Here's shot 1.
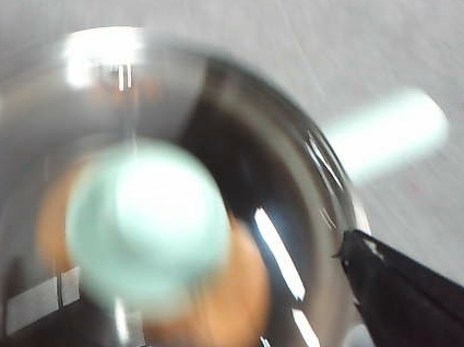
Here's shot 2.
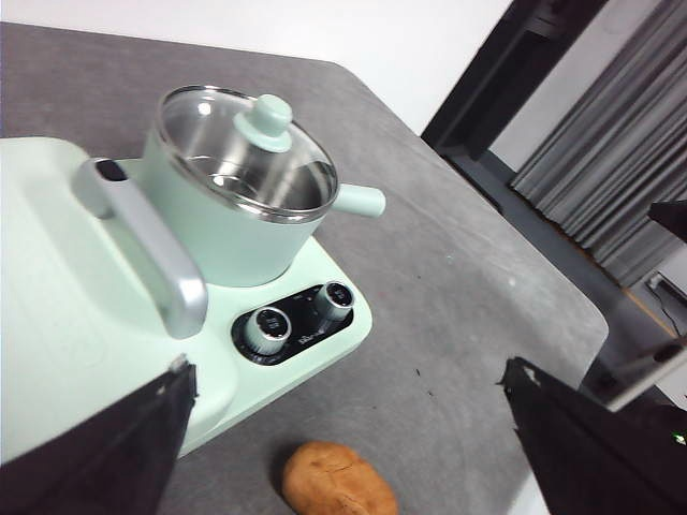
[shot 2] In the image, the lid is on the left.
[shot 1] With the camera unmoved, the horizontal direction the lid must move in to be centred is right.
